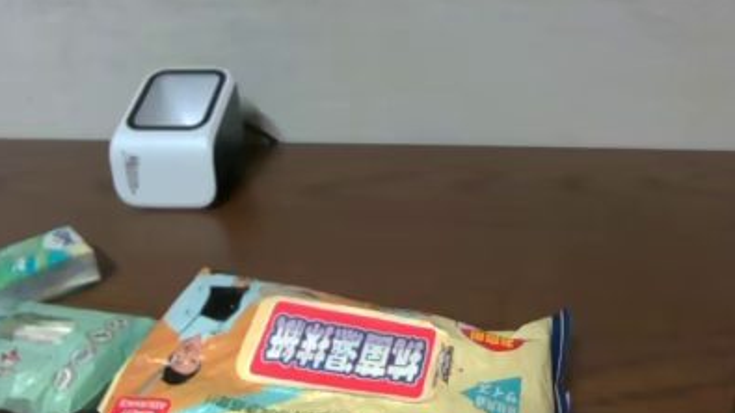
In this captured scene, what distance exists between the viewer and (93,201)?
1.757 feet

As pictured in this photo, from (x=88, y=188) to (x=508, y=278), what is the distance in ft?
1.261

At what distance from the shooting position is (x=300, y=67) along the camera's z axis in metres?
0.596

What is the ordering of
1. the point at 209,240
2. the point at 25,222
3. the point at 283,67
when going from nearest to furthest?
1. the point at 209,240
2. the point at 25,222
3. the point at 283,67

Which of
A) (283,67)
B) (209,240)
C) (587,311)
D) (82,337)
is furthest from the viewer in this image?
(283,67)

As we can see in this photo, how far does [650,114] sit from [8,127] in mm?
665

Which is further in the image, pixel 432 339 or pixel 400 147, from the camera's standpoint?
pixel 400 147

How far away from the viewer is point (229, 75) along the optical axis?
55.3cm

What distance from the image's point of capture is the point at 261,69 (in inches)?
23.75

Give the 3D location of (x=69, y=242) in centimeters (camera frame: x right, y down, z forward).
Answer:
(-20.1, 2.5, 41.9)

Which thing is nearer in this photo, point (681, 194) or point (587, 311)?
point (587, 311)

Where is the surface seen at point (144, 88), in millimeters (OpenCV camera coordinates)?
(-196, -103, 549)

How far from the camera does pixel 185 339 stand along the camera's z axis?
294 mm

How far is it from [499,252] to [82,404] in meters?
0.280

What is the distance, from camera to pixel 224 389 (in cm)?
27.1

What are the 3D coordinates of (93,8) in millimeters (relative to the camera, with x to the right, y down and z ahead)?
(-260, -188, 599)

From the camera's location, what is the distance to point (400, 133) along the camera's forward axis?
61.2 centimetres

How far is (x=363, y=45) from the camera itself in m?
0.577

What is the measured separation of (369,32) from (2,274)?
1.173ft

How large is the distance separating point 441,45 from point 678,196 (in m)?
0.249

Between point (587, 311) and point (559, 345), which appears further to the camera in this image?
point (587, 311)

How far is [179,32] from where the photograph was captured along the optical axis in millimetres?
597

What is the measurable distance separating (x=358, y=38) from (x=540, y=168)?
0.686 feet
